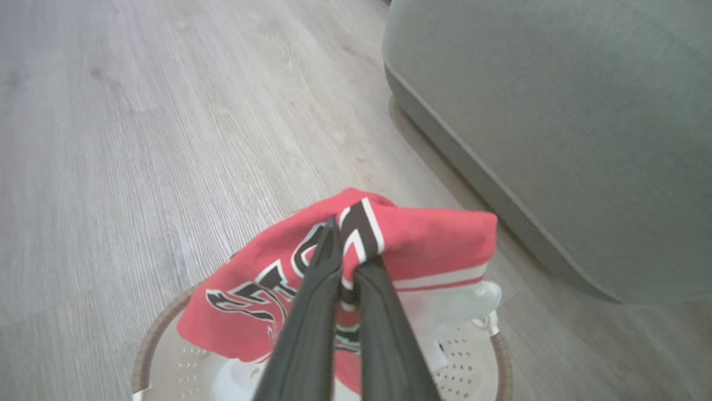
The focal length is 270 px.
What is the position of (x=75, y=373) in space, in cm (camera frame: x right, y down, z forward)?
(-34.8, 22.9, 31.5)

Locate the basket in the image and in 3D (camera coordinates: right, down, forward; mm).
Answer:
[161,328], at (-163, 117, 224)

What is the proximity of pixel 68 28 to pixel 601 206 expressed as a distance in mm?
1096

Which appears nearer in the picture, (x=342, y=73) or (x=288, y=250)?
(x=288, y=250)

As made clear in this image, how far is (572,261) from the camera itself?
336 millimetres

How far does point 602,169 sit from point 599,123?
0.05 m

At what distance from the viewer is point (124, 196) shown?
1.423ft

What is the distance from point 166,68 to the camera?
584 millimetres

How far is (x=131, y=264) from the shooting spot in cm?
38.6

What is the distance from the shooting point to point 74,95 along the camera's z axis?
519mm

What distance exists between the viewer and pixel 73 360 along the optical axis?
0.32 metres

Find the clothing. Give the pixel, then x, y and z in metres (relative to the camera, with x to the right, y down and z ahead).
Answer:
(434,233), at (0.029, 0.015, 0.097)

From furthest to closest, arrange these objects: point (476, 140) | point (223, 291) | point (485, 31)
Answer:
point (476, 140) > point (485, 31) > point (223, 291)

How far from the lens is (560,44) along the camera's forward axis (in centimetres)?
26.2

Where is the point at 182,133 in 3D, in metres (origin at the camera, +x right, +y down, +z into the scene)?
(-0.322, -0.108, 0.506)

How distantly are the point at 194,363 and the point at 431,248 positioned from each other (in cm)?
29.2

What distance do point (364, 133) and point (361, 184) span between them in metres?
0.12

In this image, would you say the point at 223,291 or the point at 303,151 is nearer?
the point at 223,291

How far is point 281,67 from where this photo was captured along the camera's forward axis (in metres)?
0.63
